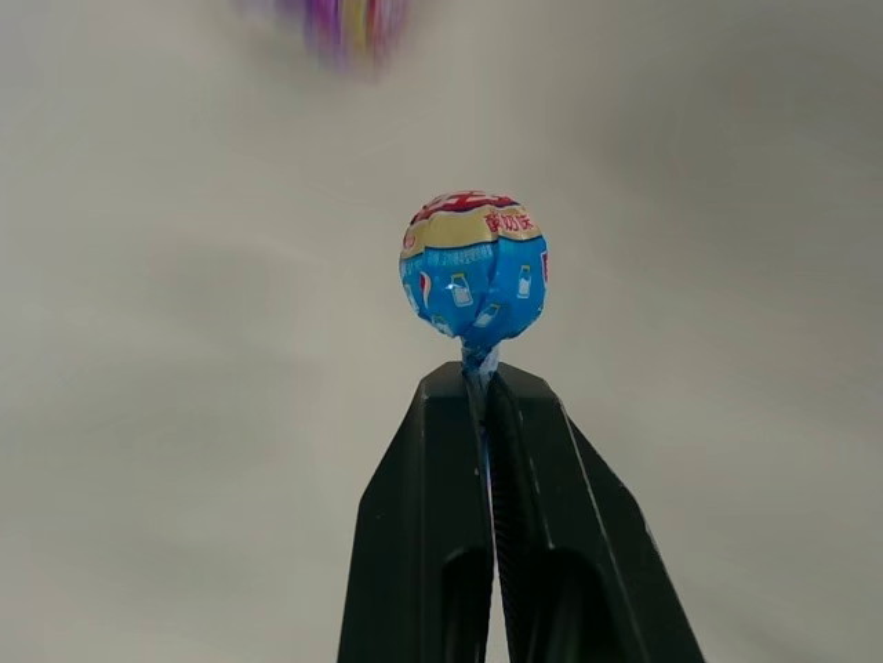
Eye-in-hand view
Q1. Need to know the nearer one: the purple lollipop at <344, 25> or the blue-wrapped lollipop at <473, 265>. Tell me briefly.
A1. Closer: the blue-wrapped lollipop

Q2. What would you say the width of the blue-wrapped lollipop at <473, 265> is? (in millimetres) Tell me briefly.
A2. About 25 millimeters across.

